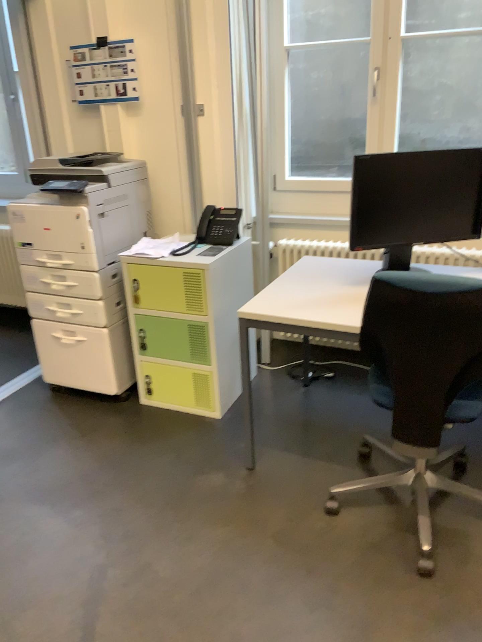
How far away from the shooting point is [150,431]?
2584 millimetres

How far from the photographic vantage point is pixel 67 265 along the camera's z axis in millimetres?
2607

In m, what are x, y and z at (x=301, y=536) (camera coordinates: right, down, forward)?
(0.22, 0.80, 1.91)

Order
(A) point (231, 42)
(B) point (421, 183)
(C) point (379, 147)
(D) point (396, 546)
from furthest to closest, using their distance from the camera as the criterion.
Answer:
(C) point (379, 147), (A) point (231, 42), (B) point (421, 183), (D) point (396, 546)

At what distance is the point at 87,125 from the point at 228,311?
1.40 metres

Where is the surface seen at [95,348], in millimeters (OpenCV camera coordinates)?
(-744, 179, 2754)

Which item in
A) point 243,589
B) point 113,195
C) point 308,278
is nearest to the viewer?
point 243,589

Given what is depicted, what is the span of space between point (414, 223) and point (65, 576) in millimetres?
1815

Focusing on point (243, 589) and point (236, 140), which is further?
point (236, 140)

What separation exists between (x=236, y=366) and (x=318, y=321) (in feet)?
3.26

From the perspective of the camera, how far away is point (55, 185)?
8.20 feet

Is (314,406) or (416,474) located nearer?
(416,474)

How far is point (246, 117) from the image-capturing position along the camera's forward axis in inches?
116

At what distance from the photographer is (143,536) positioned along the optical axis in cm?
194

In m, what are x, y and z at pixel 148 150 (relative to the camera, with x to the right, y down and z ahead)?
(-0.50, -0.89, 2.92)

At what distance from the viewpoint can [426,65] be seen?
4309 millimetres

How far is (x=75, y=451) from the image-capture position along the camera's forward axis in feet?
8.05

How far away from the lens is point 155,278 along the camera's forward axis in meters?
2.52

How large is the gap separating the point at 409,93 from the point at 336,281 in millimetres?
2912

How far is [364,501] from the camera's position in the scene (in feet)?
6.71

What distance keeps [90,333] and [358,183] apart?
1.51m

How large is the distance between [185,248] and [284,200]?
35.1 inches

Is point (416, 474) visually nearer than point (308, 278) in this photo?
Yes
